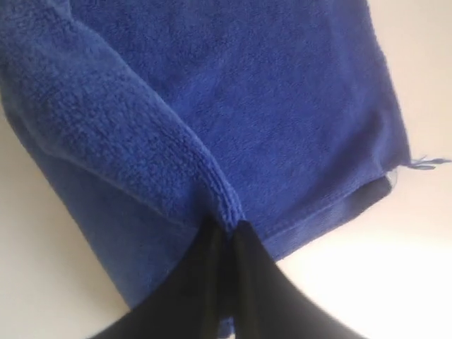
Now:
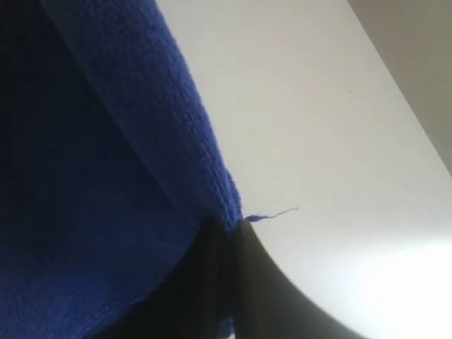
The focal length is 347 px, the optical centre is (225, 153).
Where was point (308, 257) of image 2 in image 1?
out of view
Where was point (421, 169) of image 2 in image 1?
out of view
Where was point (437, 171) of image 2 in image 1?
out of view
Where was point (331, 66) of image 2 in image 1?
out of view
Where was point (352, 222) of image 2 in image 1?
out of view
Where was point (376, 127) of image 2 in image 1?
out of view
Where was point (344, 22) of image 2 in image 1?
out of view
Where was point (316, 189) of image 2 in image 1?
out of view
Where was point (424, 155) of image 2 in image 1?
out of view
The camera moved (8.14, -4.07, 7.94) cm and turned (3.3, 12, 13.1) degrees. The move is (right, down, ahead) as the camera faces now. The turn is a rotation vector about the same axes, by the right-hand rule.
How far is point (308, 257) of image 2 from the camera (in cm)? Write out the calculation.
In image 1: out of view, so can't triangulate
Depth by eye ≈ 25.9 cm
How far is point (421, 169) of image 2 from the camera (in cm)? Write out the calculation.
In image 1: out of view, so can't triangulate
Depth by eye ≈ 39.1 cm
